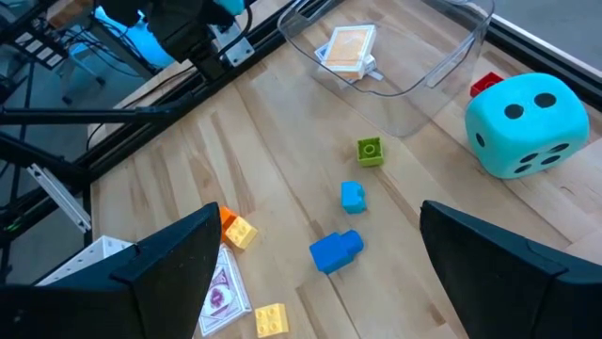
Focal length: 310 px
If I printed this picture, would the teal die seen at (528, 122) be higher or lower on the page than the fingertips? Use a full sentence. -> The teal die seen at (528, 122) is higher in the picture.
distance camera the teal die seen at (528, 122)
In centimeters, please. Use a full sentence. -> Measured from the camera, the teal die seen at (528, 122) is 28.3 cm away.
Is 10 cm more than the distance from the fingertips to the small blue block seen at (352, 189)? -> No
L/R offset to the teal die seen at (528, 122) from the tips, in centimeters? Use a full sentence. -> Lining my fingers up with the teal die seen at (528, 122) takes a sideways move of 20.3 cm to the right.
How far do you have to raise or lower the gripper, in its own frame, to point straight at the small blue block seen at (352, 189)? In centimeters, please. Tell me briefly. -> Move 10.0 cm down.
